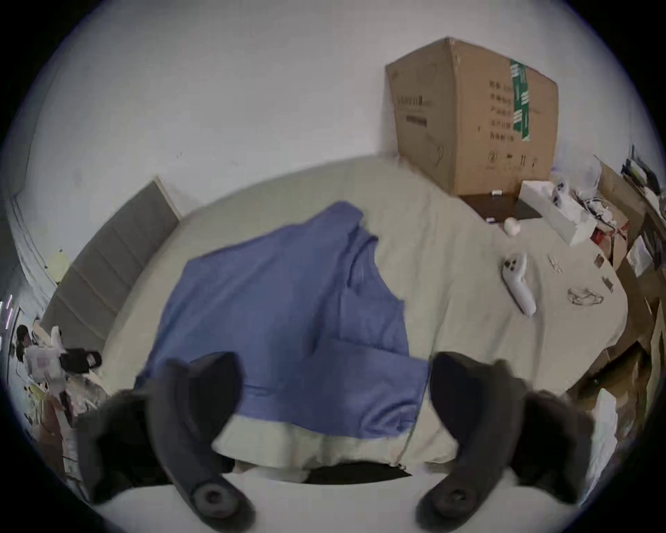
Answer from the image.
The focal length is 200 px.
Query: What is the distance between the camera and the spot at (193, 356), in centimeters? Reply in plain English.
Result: About 33 cm.
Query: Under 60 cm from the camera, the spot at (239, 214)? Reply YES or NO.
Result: NO.
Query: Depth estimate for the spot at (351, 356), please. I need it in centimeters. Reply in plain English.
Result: About 28 cm from the camera.
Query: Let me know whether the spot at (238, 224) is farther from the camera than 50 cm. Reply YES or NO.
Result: YES.
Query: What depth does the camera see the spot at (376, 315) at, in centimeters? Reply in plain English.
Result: It's 33 cm away.
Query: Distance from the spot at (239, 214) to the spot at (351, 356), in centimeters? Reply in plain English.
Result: Just about 76 cm.
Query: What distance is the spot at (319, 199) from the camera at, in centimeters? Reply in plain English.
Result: I'd estimate 68 cm.
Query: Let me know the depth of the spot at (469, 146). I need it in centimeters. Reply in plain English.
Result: Maybe 41 cm.
